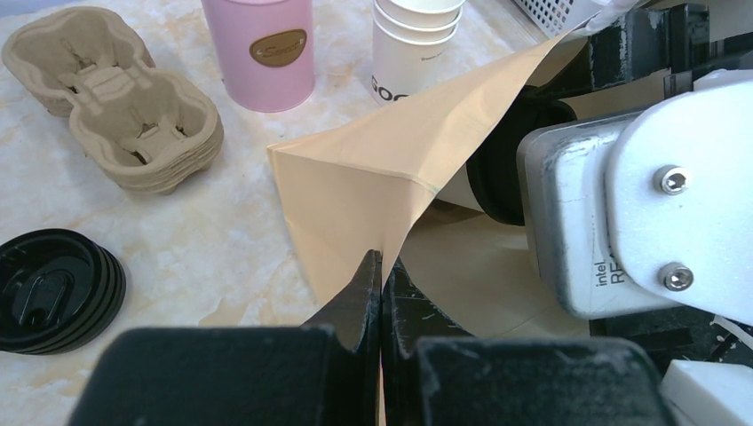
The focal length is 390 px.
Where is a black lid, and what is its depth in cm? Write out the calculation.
Pixel: (61, 274)
Opposite edges: (62, 230), (62, 351)
Span in pixels = 351 - 230 = 121 px
Actual span ≈ 9.1 cm
Depth = focal length * actual span / span in pixels = 390 * 9.1 / 121 = 29.3 cm
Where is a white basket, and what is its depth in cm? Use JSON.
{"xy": [555, 19], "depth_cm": 52.9}
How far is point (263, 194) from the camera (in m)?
0.391
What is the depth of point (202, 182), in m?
0.388
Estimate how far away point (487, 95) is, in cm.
12.9
